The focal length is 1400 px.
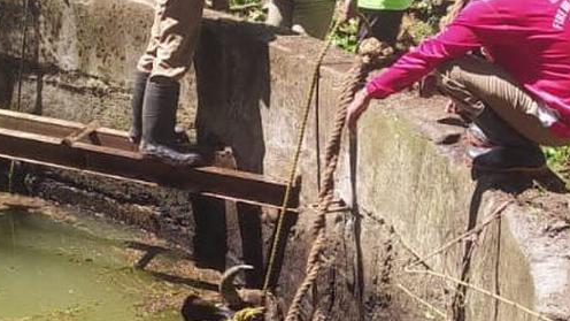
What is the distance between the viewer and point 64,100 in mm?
8514

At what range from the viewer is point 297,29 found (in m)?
7.56

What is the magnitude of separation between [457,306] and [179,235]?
8.93ft

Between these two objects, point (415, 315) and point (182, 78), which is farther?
point (182, 78)

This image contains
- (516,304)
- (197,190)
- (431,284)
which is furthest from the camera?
(197,190)

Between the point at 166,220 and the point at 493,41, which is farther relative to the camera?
the point at 166,220

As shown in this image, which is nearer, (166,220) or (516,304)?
(516,304)

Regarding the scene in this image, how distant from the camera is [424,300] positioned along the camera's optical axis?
5.89m

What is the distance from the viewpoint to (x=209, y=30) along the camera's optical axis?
7599 mm

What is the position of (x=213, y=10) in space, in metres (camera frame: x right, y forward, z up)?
(-0.39, 7.69, 0.82)

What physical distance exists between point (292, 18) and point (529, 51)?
2658mm

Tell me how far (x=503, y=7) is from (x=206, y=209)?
300 cm

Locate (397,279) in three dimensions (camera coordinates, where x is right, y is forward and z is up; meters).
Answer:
(0.50, 6.23, -0.53)

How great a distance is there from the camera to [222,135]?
7788mm

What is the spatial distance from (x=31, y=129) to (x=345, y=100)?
2.54m

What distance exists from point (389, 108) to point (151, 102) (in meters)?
1.57

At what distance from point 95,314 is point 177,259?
31.9 inches

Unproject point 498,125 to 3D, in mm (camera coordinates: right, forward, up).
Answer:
(832, 5418, 135)

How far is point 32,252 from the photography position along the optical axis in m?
7.86

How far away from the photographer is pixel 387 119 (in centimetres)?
629

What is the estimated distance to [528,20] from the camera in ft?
17.0

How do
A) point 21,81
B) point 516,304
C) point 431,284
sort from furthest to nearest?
point 21,81 → point 431,284 → point 516,304

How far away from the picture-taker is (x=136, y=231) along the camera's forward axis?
8190 millimetres
